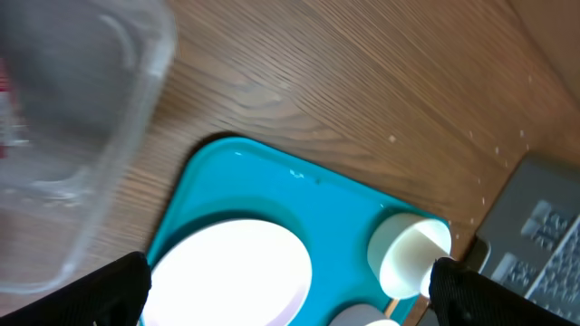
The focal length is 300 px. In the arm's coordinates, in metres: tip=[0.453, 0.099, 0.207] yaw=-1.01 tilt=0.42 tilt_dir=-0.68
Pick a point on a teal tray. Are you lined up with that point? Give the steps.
Teal tray: pixel (246, 180)
Where the gripper would land: (202, 132)
Error right in the image ≈ 0.041 m
Error up in the image ≈ -0.054 m
Image right, in the arm's axes = (cos(yaw), sin(yaw)) = (cos(-1.01), sin(-1.01)) = (0.532, -0.847)
Image up, in the arm's axes = (-sin(yaw), cos(yaw)) = (0.847, 0.532)
Move = error right × image right + error up × image up = 0.041 × (0.532, -0.847) + (-0.054) × (0.847, 0.532) = (-0.024, -0.063) m
Target = tip + move = (0.453, 0.099) + (-0.024, -0.063) = (0.429, 0.036) m
Distance to move = √((-0.024)² + (-0.063)²) = 0.067 m
Lined up (within 0.02 m)? 0.067 ≥ 0.02, so no
